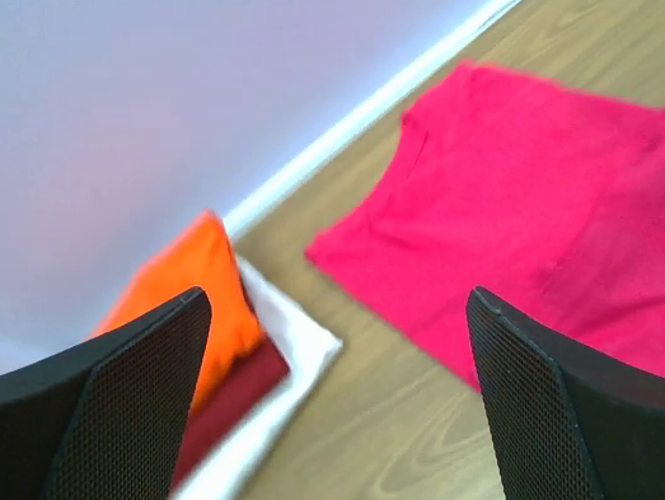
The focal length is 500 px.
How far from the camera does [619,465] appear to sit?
63mm

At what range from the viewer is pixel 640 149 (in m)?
0.362

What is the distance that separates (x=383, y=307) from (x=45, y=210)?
1.133 ft

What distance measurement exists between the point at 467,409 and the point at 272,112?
34.4 cm

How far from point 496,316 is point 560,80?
15.59 inches

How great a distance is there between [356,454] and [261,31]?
37.6 centimetres

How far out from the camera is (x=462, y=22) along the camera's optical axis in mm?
527

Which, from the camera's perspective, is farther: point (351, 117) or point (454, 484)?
point (351, 117)

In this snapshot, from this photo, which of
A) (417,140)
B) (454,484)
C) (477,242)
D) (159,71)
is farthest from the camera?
(417,140)

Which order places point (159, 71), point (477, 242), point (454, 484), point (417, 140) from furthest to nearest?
point (417, 140) → point (159, 71) → point (477, 242) → point (454, 484)

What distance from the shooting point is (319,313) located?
0.465 m

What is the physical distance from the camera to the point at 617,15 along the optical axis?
1.425 ft

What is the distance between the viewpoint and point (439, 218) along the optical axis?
43.1cm

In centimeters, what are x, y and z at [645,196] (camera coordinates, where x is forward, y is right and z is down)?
(34.8, 22.7, -3.9)

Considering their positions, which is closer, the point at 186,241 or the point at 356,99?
the point at 186,241

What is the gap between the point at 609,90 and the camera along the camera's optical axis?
406 millimetres

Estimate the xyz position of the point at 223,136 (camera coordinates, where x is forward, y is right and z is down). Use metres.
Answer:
(0.517, -0.112, -0.117)

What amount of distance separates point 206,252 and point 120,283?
18.8cm

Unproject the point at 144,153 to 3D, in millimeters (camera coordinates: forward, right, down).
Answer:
(496, -185, -95)

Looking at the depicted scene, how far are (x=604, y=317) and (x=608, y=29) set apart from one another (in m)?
0.276

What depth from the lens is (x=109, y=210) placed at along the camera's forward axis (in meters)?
0.527

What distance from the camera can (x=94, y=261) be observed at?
1.856ft
